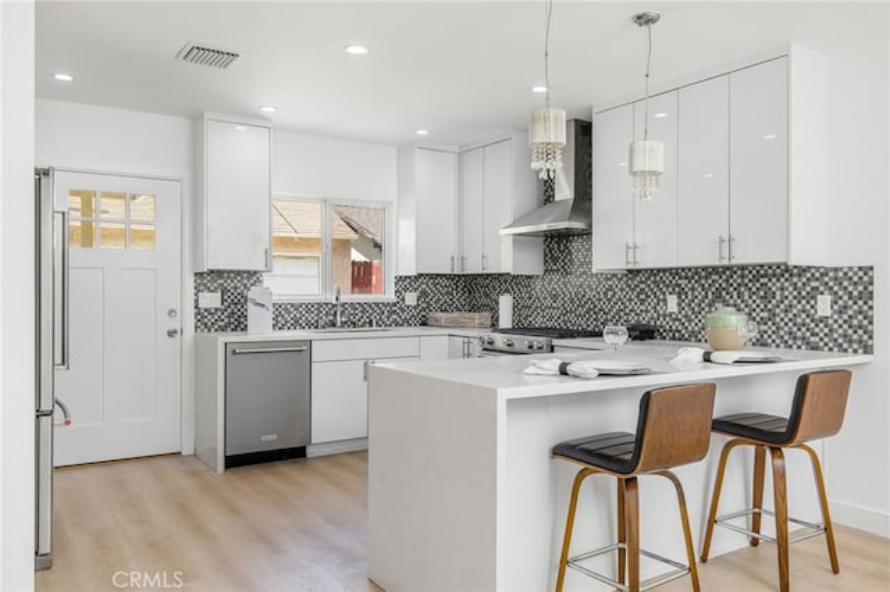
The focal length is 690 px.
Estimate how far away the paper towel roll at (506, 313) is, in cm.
570.7
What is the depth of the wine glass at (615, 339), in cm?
294.9
